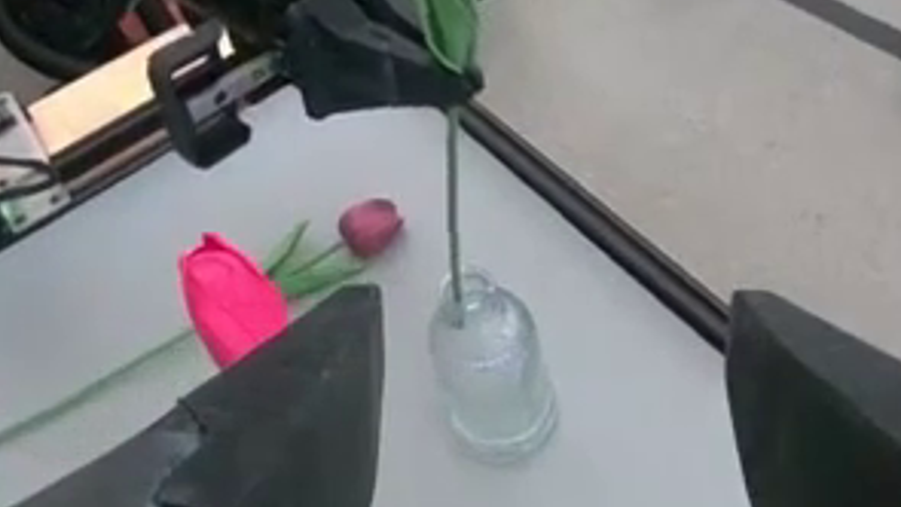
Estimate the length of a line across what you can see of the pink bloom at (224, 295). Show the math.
Physical size ≈ 2.4 cm
Edges: (192, 317), (261, 271)
Size in pixels = √((261 - 192)² + (317 - 271)²) = 83 px
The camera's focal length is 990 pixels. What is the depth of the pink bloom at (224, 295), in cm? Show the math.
Depth = focal length · physical size / size in pixels = 990 · 2.4 / 83 = 28.6 cm
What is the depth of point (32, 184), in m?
0.794
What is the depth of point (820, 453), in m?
0.083
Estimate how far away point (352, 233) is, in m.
0.696
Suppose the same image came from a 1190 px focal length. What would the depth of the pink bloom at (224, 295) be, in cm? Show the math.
Depth = focal length · physical size / size in pixels = 1190 · 2.4 / 83 = 34.4 cm
